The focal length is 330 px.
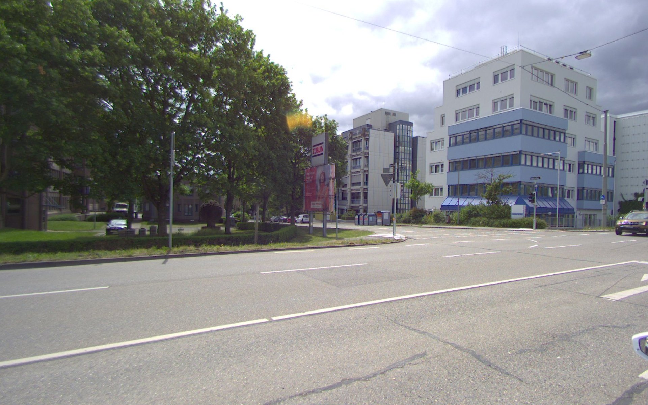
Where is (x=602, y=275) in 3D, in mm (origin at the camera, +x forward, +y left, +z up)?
(7526, -6260, -1541)

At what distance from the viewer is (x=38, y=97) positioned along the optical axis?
11756mm

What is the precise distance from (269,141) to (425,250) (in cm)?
1463

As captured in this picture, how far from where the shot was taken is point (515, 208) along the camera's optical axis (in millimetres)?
32967

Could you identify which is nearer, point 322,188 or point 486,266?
point 486,266

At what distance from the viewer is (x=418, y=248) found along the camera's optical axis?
12096 millimetres

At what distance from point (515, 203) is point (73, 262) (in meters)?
35.2

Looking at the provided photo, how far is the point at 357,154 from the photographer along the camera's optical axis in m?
69.5

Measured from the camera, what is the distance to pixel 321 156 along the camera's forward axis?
885 inches

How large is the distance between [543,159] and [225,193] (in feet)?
134

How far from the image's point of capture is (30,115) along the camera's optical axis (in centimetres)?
1215

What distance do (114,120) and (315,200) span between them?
489 inches

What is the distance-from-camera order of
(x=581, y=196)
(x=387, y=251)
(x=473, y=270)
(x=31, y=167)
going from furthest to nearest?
1. (x=581, y=196)
2. (x=31, y=167)
3. (x=387, y=251)
4. (x=473, y=270)

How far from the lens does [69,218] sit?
41147 mm

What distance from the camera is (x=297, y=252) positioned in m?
11.2

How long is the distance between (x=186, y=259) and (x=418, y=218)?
122 feet

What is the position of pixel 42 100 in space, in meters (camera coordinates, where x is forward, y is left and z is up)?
(11.83, 10.10, 3.57)

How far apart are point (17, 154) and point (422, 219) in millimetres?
37832

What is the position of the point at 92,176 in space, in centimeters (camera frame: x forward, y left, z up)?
(1423, 1001, 117)

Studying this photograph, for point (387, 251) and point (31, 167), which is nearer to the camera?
point (387, 251)

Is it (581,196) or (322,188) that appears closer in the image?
(322,188)

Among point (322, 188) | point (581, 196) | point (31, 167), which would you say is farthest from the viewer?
point (581, 196)

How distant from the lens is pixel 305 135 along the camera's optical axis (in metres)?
31.0
